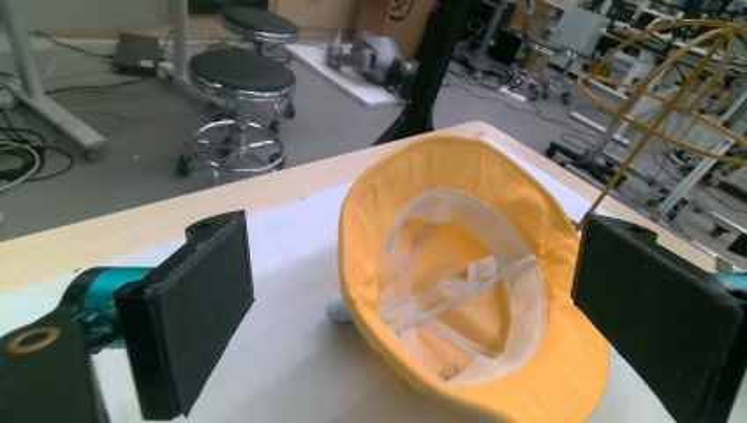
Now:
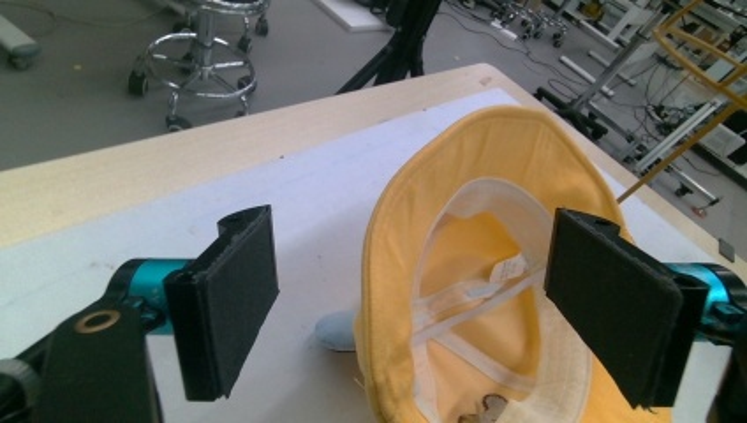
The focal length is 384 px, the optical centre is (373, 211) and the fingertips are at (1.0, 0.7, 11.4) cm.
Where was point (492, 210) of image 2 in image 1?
[459, 219]
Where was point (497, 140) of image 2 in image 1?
[443, 158]
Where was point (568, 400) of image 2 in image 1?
[522, 353]
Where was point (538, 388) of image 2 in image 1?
[504, 352]
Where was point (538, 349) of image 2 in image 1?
[508, 329]
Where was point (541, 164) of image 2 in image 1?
[490, 180]
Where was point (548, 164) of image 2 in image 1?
[497, 180]
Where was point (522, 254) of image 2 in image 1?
[493, 256]
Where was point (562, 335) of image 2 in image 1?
[526, 314]
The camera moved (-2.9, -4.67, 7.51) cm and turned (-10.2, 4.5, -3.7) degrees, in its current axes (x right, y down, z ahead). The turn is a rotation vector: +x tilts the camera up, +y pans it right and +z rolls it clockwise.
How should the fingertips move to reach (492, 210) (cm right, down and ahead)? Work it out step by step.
In image 1: (459, 219)
Lens distortion: small
Without the rotation = (459, 219) rotated by (10.2, -4.5, 3.7) degrees = (430, 155)
Parallax in x = 430 - 492 = -62 px
Pixels from centre = 430 - 373 = 57 px
Depth = (focal length × move right - pixels from centre × move ahead) / parallax = (384 × (-2.9) - 57 × 7.51) / (-62) = (-1113.6 - 428.07) / (-62) = -1541.67 / (-62) = 24.9 cm
Right of the camera = (x - centre x) × depth / focal length = (492 - 373) × 24.9 / 384 = 7.7 cm
Down from the camera = (y - centre y) × depth / focal length = (210 - 211) × 24.9 / 384 = -0.1 cm
From the fingertips = (right, down, depth) - fingertips = (7.7, -0.1, 24.9) - (1.0, 0.7, 11.4) = (6.7, -0.8, 13.5) cm
Between the fingers? no
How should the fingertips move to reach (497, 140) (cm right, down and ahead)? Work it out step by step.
In image 1: (443, 158)
Lens distortion: small
Without the rotation = (443, 158) rotated by (10.2, -4.5, 3.7) degrees = (420, 91)
Parallax in x = 420 - 497 = -77 px
Pixels from centre = 420 - 373 = 47 px
Depth = (focal length × move right - pixels from centre × move ahead) / parallax = (384 × (-2.9) - 47 × 7.51) / (-77) = (-1113.6 - 352.97) / (-77) = -1466.57 / (-77) = 19.0 cm
Right of the camera = (x - centre x) × depth / focal length = (497 - 373) × 19.0 / 384 = 6.1 cm
Down from the camera = (y - centre y) × depth / focal length = (140 - 211) × 19.0 / 384 = -3.5 cm
From the fingertips = (right, down, depth) - fingertips = (6.1, -3.5, 19.0) - (1.0, 0.7, 11.4) = (5.1, -4.2, 7.6) cm
Between the fingers? no
